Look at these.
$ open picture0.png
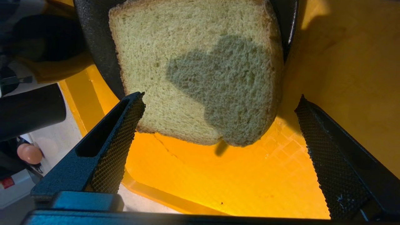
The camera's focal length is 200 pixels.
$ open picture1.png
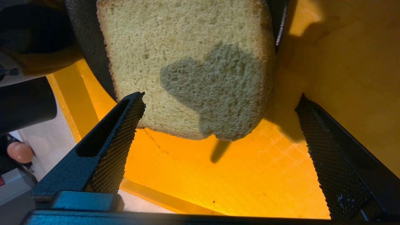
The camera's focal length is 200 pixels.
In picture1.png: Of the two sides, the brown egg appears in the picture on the left.
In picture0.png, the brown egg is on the left.
